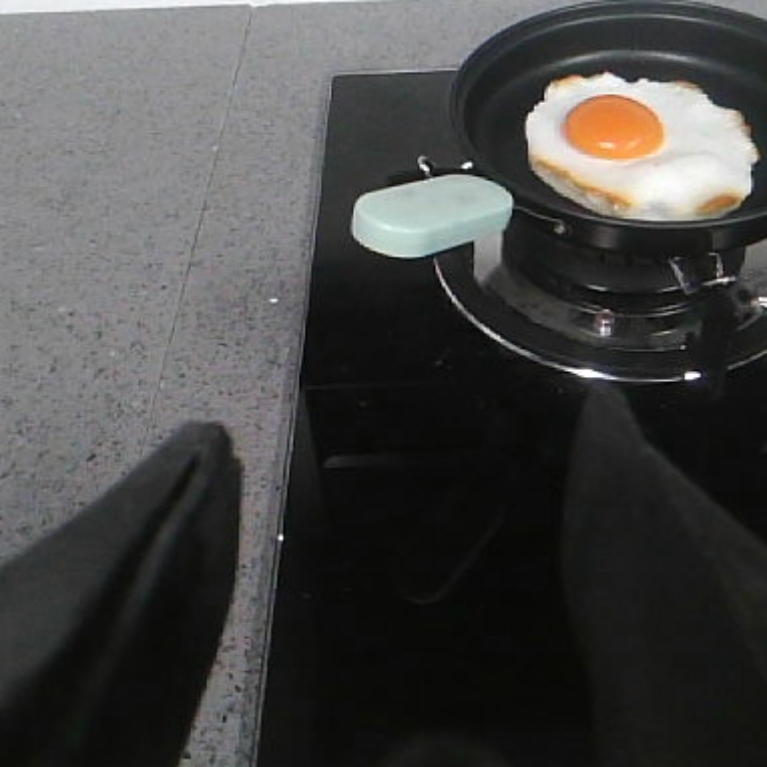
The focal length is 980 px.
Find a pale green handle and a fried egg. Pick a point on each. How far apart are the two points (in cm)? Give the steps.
Pale green handle: pixel (416, 219), depth ~ 30.9 cm
Fried egg: pixel (645, 149), depth ~ 39.6 cm
Offset across the image ~ 9.7 cm
Depth offset = 39.6 - 30.9 = 8.7 cm
Straight-line distance = sqrt(offset across the image**2 + depth offset**2) = sqrt(9.7**2 + 8.7**2) = 13.0 cm
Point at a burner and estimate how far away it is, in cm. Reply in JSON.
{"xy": [623, 320], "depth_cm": 40.8}
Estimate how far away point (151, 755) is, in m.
0.091
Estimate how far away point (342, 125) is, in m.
0.549
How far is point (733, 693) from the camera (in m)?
0.081
